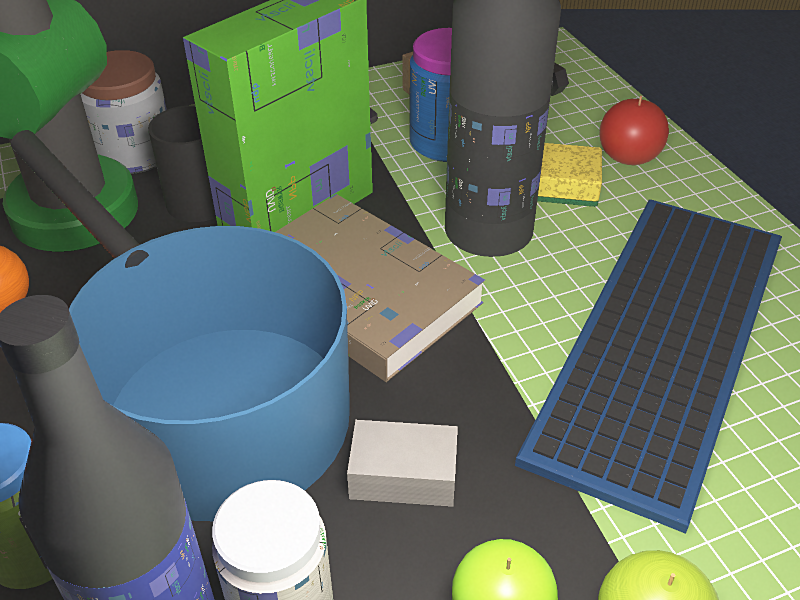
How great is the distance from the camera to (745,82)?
2892 millimetres

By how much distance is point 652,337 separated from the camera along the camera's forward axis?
29.85 inches

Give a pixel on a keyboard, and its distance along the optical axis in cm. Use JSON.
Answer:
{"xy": [655, 365], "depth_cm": 73.5}

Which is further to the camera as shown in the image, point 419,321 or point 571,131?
point 571,131

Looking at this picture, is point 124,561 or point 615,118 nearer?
point 124,561

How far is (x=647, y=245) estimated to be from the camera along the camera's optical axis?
2.774 ft

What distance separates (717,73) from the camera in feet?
9.626

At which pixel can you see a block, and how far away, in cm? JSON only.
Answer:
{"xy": [403, 463], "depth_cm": 64.7}

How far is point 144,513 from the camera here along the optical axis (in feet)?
1.421

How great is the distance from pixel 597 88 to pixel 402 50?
1.193 feet

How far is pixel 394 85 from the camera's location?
109.4cm

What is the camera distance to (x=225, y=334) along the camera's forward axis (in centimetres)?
78.2

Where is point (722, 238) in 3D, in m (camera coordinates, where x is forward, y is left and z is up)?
(0.852, -0.305, 0.058)

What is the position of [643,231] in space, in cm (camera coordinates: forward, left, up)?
(86.1, -23.3, 6.6)

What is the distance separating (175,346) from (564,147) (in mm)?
449

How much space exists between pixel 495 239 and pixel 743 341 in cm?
23.7

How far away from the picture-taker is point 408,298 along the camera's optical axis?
2.552 feet

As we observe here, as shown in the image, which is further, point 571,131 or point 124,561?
point 571,131

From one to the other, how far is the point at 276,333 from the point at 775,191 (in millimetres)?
2060
